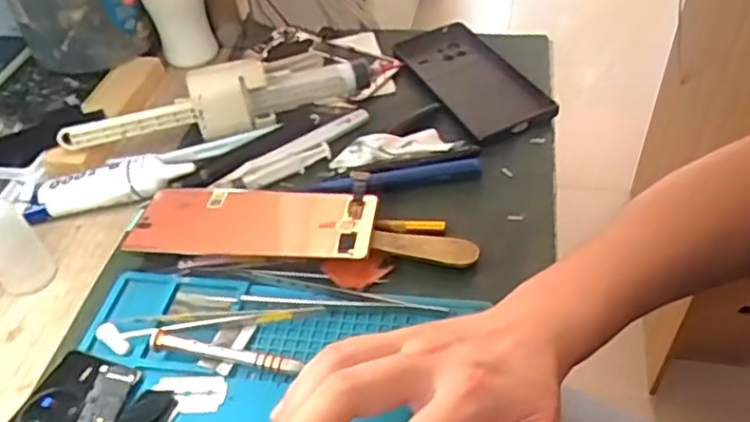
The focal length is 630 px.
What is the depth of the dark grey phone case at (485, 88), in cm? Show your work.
Opposite edges: (423, 31), (522, 131)
Actual size ≈ 12.3 cm
Size in the image = √((522 - 423)² + (131 - 31)²) = 141 px
Depth = focal length · actual size / size in the image = 630 · 12.3 / 141 = 55.0 cm
